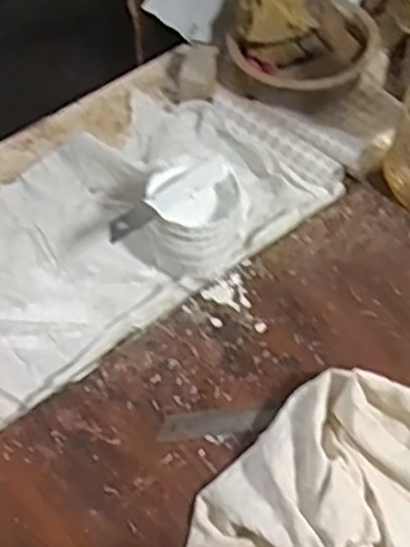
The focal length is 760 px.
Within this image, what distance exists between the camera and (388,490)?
0.437 metres

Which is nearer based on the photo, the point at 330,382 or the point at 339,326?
the point at 330,382

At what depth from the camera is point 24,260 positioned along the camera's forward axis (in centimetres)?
59.0

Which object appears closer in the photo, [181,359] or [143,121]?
[181,359]

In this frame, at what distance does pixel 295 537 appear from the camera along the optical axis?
1.389 feet

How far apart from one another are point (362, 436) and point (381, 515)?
1.76 inches

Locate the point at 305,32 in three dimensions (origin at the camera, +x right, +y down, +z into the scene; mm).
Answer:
(86, -205, 655)

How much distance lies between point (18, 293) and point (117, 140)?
17.7 centimetres

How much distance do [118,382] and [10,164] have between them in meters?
0.234

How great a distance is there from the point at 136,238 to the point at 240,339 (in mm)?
115

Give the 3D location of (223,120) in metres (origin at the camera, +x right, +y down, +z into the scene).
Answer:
(0.016, -0.128, 0.640)

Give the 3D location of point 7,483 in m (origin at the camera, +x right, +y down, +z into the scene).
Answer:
(-0.126, 0.134, 0.487)

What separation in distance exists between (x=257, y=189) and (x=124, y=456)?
0.831 feet

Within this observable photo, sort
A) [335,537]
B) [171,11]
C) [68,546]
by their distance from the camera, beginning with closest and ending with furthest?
[335,537], [68,546], [171,11]

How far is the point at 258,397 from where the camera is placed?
51.6cm

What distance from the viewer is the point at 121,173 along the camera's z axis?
62.7 cm

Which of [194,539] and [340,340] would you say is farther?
[340,340]

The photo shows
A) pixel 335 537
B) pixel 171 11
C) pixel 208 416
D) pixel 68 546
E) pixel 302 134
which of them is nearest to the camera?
pixel 335 537

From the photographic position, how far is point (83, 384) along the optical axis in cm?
51.9

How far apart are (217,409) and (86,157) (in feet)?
0.795

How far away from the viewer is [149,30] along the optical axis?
711 millimetres

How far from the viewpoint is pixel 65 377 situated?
534 millimetres

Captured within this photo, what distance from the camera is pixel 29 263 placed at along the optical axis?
1.933ft
